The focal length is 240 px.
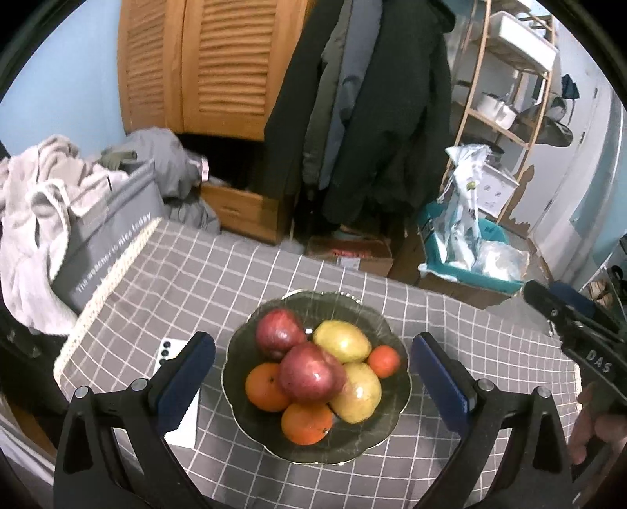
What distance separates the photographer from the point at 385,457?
0.23 metres

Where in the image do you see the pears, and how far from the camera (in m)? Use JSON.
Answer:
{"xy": [343, 341], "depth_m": 0.299}

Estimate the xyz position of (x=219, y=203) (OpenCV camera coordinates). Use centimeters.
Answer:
(-34.9, -23.0, 84.3)

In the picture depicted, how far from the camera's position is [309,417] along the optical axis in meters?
0.23

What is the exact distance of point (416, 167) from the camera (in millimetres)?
542

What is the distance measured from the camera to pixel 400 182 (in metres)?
0.60

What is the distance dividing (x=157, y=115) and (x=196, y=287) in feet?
2.37

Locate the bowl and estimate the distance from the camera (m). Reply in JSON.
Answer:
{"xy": [243, 345], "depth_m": 0.297}

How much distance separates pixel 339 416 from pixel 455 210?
1.773 feet

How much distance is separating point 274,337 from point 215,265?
193mm

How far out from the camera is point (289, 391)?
0.22 metres

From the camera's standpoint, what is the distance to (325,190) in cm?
61.4

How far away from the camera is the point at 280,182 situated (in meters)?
0.60

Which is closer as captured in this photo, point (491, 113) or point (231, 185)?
point (491, 113)

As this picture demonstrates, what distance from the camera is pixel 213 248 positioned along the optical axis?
0.41m

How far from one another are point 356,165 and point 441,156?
0.23m

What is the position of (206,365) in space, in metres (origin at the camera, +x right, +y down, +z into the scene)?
(-0.048, 0.046, 0.096)

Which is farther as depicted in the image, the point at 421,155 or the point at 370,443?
the point at 421,155

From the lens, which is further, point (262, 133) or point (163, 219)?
point (262, 133)
